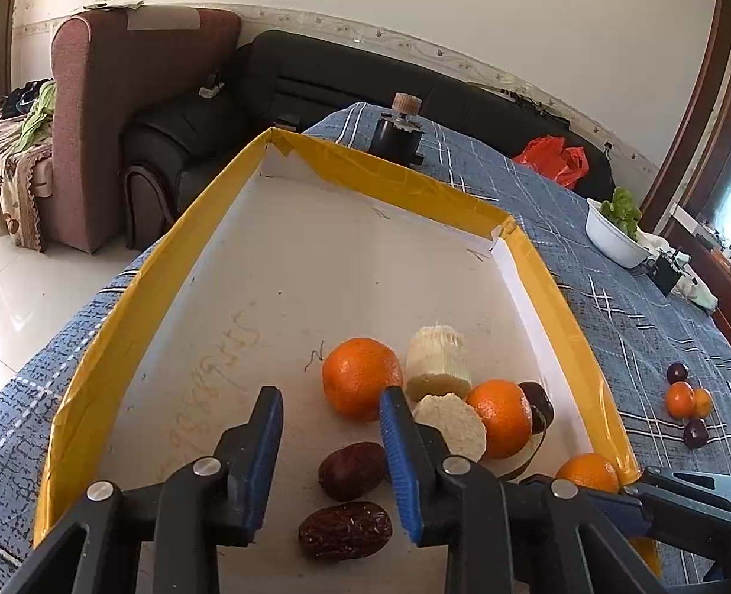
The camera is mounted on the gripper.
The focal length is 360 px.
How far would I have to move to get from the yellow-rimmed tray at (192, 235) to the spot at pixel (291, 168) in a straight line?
About 149 mm.
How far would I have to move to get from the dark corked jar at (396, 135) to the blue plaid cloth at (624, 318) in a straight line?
About 351 mm.
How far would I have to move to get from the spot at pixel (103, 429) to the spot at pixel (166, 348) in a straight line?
About 56 mm.
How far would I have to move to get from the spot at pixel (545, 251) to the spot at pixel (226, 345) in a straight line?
About 370 mm.
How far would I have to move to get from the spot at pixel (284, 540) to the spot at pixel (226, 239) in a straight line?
About 170 mm.
